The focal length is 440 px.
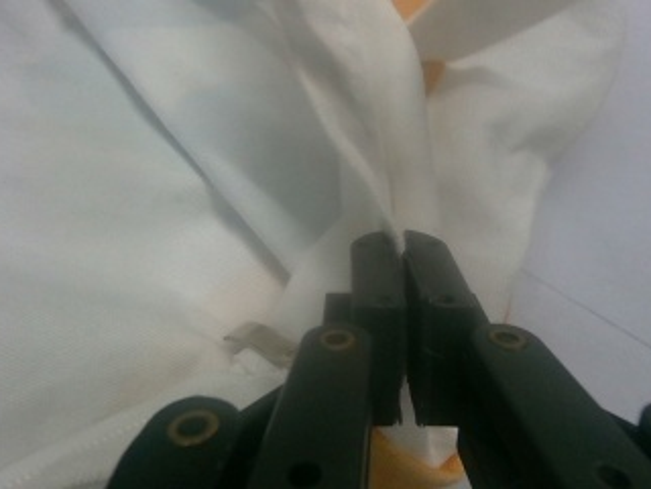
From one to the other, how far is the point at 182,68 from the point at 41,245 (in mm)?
77

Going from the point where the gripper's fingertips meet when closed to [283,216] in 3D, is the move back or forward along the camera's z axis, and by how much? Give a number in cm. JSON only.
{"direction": "forward", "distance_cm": 3.1}

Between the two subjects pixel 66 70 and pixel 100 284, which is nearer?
pixel 100 284

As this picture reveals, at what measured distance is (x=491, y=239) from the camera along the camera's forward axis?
14.2cm

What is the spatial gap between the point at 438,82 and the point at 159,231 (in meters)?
0.12

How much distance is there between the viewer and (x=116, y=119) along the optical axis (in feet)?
0.55

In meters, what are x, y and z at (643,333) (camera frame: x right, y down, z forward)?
(0.103, 0.029, 0.135)

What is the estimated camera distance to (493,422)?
0.198 feet

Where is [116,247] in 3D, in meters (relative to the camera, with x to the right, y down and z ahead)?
(-0.062, 0.001, 0.137)

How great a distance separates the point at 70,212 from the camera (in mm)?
140

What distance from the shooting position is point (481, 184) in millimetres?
149

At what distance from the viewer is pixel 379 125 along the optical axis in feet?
0.39

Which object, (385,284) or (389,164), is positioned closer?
(385,284)

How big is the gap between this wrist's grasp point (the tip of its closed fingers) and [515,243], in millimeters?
56

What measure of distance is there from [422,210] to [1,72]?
6.73 inches

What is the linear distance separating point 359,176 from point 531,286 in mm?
73

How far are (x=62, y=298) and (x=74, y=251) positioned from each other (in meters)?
0.02

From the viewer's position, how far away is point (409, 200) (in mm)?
119

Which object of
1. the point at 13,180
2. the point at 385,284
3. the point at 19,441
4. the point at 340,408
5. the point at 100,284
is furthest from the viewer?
the point at 13,180

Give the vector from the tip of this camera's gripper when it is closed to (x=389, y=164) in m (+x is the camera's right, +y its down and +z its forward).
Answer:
(0.001, -0.028, 0.006)

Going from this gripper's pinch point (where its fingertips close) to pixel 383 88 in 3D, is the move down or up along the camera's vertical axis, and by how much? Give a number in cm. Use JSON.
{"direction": "up", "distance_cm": 4.9}

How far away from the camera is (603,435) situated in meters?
0.05

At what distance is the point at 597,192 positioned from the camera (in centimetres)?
16.0

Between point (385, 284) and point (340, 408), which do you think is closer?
point (340, 408)

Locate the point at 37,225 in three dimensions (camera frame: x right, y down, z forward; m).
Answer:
(-0.086, -0.006, 0.139)

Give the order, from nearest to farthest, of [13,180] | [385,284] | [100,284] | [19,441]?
1. [385,284]
2. [19,441]
3. [100,284]
4. [13,180]

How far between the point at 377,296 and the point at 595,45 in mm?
167
